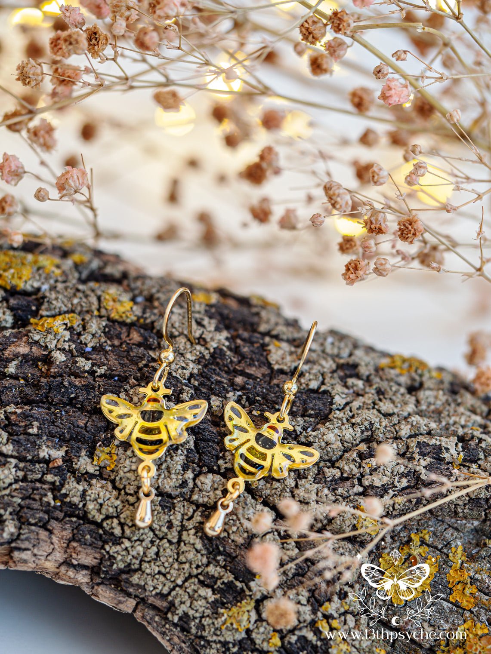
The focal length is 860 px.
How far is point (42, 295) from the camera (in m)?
0.17
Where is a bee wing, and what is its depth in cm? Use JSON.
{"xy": [119, 415], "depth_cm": 15.1}
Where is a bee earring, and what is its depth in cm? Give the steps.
Location: (154, 417)
Endpoints: (136, 525), (183, 288)
Span in the image = √((183 − 136)² + (525 − 288)²) = 242 px
Physical span ≈ 4.3 cm
Distance from the camera = focal length × physical span ÷ span in the image = 860 × 4.3 ÷ 242 = 15.3 cm
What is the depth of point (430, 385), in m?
0.18
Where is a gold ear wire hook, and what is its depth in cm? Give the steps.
Location: (167, 339)
Endpoints: (156, 388), (185, 288)
Span in the image = √((185 − 156)² + (388 − 288)²) = 104 px
Physical span ≈ 2.0 cm
Distance from the camera = focal length × physical span ÷ span in the image = 860 × 2.0 ÷ 104 = 16.5 cm
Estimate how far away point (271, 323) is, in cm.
18.1
